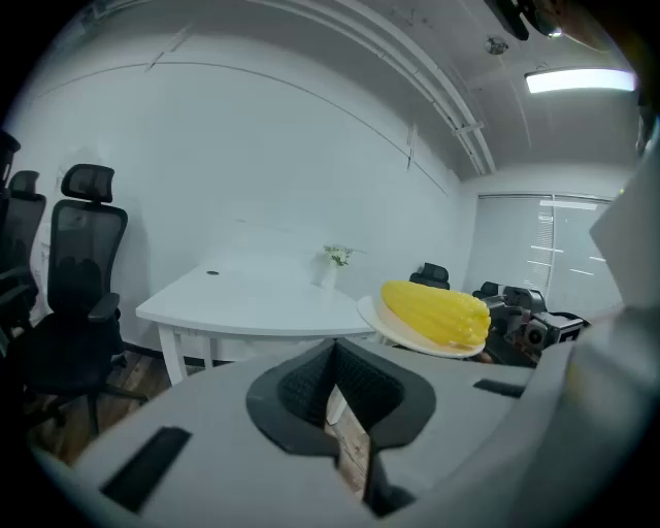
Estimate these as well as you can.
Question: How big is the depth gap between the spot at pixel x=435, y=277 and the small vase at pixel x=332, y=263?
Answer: about 62 centimeters

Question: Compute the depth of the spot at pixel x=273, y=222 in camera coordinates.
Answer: about 97 centimeters

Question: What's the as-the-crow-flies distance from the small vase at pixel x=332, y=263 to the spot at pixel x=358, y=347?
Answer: about 96 centimeters

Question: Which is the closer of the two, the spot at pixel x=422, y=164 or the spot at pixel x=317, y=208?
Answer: the spot at pixel x=317, y=208

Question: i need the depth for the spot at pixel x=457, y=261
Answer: about 208 centimeters

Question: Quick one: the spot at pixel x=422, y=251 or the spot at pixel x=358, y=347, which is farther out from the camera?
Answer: the spot at pixel x=422, y=251

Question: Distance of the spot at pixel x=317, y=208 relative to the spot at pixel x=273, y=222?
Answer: about 32 centimeters

